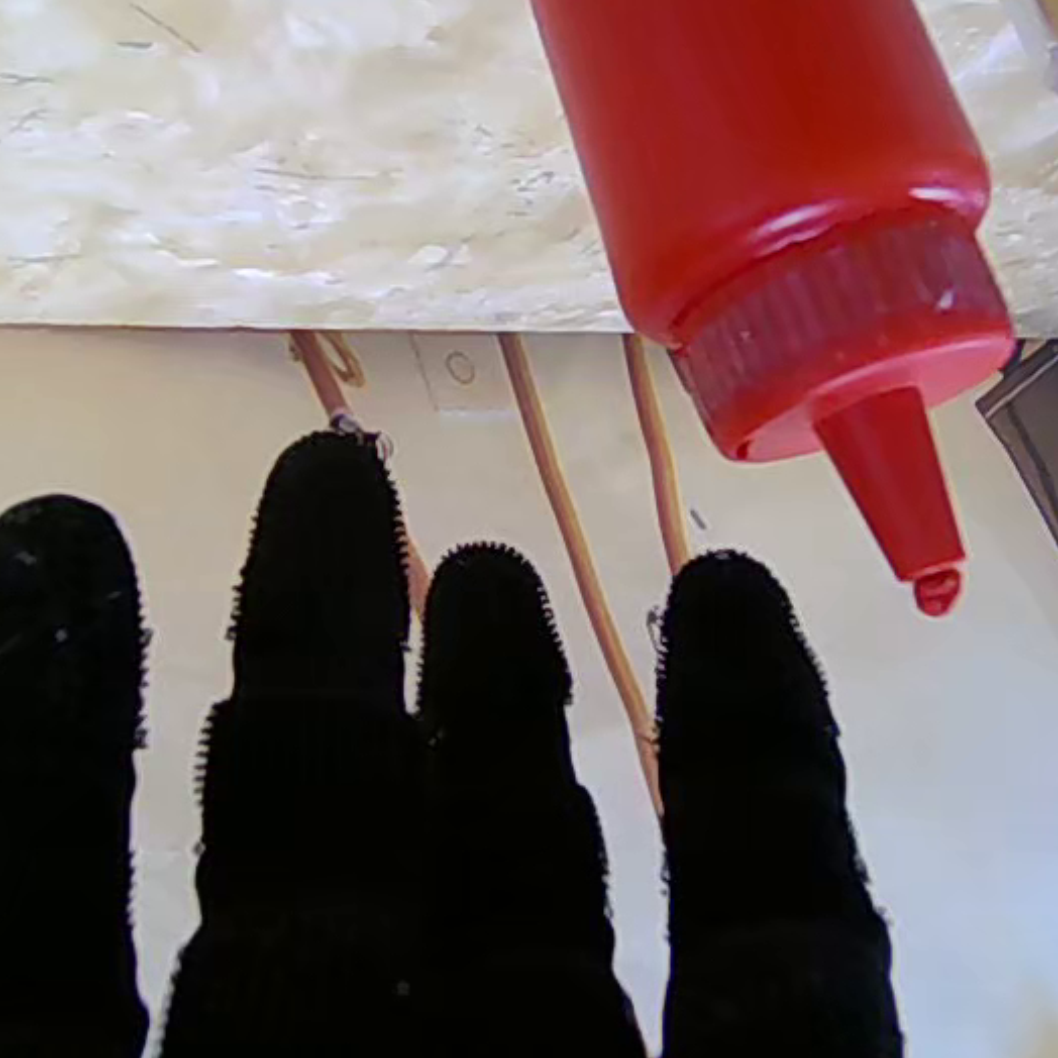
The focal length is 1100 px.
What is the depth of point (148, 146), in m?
0.275
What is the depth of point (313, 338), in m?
0.424
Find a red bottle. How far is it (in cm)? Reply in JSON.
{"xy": [784, 162], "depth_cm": 11.9}
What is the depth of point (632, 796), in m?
0.422
